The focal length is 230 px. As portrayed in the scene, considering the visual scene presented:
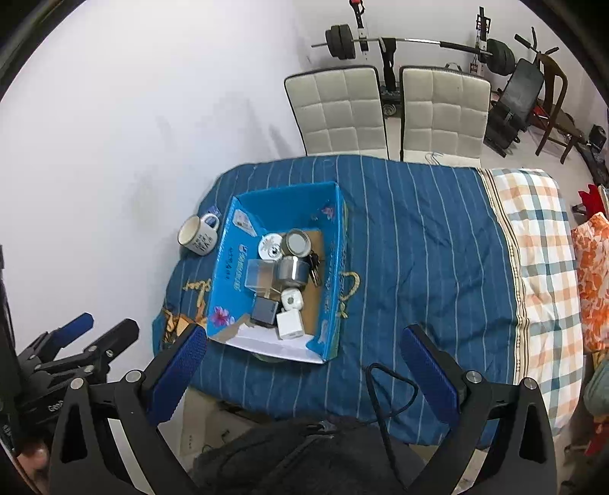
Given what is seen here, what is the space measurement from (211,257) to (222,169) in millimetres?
362

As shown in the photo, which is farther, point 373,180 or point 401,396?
point 373,180

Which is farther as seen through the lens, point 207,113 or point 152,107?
point 207,113

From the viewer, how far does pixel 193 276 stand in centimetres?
62.4

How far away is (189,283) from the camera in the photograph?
61.3 centimetres

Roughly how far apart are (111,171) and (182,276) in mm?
366

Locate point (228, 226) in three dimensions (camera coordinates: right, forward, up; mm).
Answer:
(-177, 522, 71)

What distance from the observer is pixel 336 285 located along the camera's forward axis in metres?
0.398

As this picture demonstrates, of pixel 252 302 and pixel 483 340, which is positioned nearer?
pixel 483 340

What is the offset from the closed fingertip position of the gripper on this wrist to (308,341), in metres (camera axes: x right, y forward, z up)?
(0.008, 0.351, -0.144)

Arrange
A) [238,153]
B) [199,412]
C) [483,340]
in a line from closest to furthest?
[483,340], [199,412], [238,153]

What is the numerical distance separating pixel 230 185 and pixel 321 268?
424 millimetres

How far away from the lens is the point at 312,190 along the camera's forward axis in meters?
0.499

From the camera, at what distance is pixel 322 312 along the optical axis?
0.474m

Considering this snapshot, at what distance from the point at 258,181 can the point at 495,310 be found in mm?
724

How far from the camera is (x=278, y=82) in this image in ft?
3.457

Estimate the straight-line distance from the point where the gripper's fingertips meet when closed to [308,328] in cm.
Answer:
39.1

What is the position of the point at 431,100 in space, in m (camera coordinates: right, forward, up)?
(0.510, 0.682, 0.628)

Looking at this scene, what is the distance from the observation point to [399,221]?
528mm

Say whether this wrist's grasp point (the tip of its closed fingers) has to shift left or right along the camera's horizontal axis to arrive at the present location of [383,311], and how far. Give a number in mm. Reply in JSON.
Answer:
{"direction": "right", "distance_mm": 166}

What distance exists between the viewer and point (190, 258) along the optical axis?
0.651 metres

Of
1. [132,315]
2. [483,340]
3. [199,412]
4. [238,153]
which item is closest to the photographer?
[483,340]

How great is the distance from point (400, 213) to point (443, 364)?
51.8 cm

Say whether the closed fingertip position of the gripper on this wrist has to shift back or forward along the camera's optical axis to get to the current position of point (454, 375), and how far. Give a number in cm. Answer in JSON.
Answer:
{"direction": "back", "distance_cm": 6.5}

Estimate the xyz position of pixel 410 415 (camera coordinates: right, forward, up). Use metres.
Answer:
(0.220, 0.367, -0.328)

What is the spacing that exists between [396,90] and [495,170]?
1574mm

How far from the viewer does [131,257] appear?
47.6 cm
